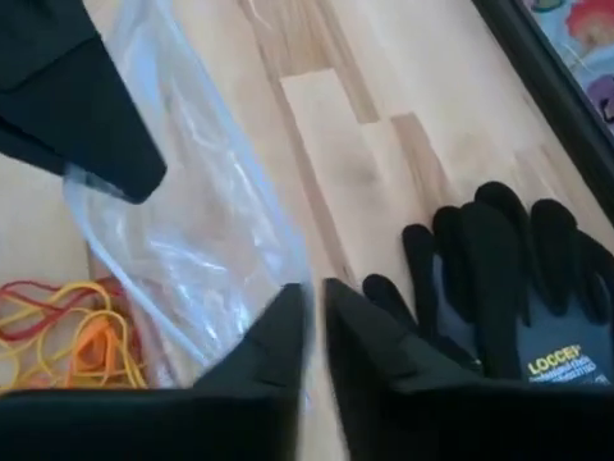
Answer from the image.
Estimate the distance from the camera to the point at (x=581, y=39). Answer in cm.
107.4 cm
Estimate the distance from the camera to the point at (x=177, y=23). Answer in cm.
30.5 cm
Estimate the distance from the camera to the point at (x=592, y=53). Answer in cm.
105.8 cm
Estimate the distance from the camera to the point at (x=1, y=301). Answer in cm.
21.7 cm
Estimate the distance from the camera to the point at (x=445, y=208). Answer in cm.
26.8 cm
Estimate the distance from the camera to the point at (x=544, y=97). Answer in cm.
32.0 cm
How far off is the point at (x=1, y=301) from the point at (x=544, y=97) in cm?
38.6 cm
